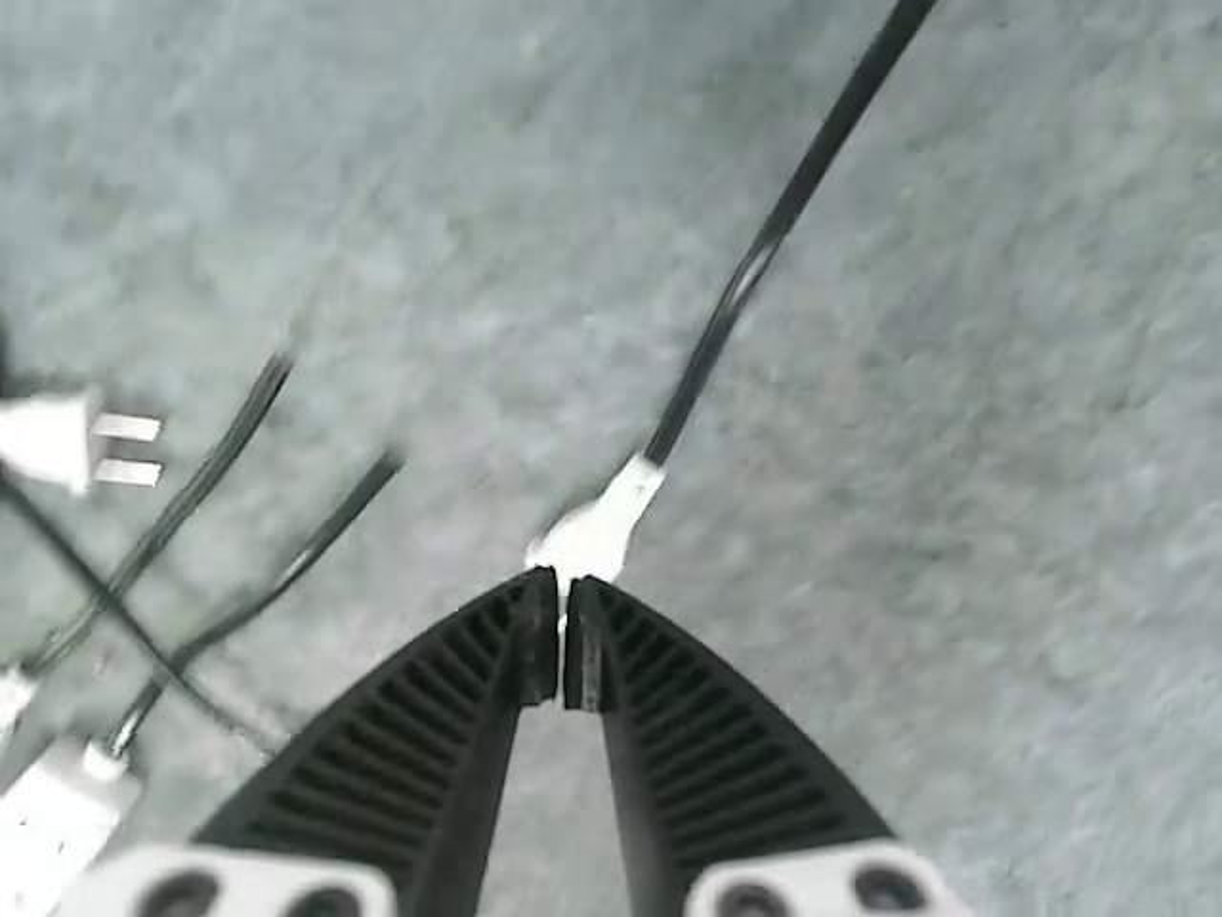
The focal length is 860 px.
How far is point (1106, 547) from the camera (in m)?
0.222
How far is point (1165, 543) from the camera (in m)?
0.221
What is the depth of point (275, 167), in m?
0.202
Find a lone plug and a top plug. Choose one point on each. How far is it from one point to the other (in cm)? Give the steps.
Lone plug: pixel (598, 532), depth ~ 22.9 cm
Top plug: pixel (77, 442), depth ~ 22.8 cm
Difference across the image ~ 13.8 cm
Depth difference = 22.9 - 22.8 = 0.1 cm
Total distance = sqrt(difference across the image**2 + depth difference**2) = sqrt(13.8**2 + 0.1**2) = 13.8 cm
